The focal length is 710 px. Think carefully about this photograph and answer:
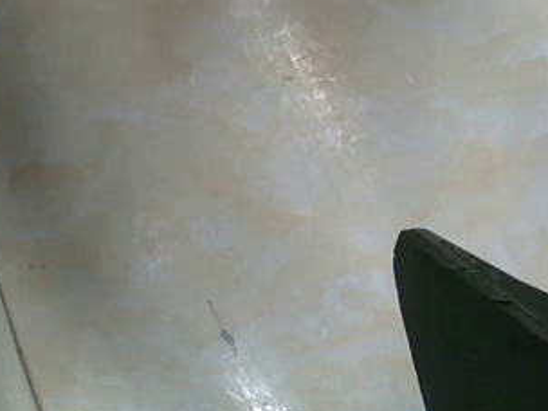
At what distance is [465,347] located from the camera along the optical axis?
11.8cm

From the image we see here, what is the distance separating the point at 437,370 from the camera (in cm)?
13.1

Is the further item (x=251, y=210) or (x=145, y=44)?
(x=251, y=210)

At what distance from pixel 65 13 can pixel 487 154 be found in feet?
0.455

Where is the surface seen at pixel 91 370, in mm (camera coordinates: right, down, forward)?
(-77, 69, 299)

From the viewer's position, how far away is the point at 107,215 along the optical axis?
0.838 ft

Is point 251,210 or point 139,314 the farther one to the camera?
point 139,314

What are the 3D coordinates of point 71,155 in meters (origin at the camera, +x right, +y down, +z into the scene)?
(-0.071, -0.017, 0.243)

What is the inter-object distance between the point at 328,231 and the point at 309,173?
2.3 cm

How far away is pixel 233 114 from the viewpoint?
227mm

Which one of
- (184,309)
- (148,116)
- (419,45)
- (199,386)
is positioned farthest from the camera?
(199,386)

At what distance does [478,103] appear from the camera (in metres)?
0.215

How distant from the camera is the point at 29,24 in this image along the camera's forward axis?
0.717 feet

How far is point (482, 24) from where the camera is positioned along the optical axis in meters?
0.202

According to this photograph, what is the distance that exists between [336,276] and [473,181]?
0.193 feet

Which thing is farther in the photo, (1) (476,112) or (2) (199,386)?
(2) (199,386)

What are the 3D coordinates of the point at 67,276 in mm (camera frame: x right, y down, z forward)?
(-81, 28, 273)

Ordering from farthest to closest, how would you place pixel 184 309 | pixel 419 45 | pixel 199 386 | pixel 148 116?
pixel 199 386
pixel 184 309
pixel 148 116
pixel 419 45

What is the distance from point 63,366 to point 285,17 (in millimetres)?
181

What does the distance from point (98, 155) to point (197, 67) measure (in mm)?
51

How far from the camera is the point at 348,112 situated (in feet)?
0.728

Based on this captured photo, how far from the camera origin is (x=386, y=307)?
260mm
